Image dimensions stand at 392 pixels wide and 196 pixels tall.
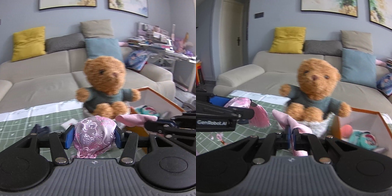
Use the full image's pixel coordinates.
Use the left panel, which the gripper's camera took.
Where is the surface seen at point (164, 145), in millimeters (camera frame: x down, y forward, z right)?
(39, 76, 56)

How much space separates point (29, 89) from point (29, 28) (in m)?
0.894

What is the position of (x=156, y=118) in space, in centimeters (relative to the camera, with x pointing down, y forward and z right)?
(3.3, 15.9, 9.3)

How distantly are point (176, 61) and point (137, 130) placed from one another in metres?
2.248

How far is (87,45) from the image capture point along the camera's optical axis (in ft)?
4.000

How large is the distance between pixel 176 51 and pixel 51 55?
203.2 centimetres

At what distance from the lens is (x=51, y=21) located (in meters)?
1.097

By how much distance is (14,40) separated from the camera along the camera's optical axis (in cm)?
96.4

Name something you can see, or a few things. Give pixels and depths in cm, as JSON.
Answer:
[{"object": "pink brocade pouch", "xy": [94, 135], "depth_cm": 11.7}, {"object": "sofa", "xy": [41, 84], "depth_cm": 87.3}, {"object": "table", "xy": [18, 120], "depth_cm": 48.1}]

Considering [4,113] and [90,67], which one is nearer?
[90,67]

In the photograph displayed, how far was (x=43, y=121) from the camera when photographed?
0.492 meters

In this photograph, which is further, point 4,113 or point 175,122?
point 4,113

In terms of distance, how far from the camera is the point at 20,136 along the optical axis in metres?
0.389

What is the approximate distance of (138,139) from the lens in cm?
9.1

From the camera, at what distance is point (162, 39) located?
4.820ft

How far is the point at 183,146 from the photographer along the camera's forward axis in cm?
8.1

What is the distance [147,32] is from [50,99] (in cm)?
177.3

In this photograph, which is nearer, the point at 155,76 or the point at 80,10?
the point at 155,76
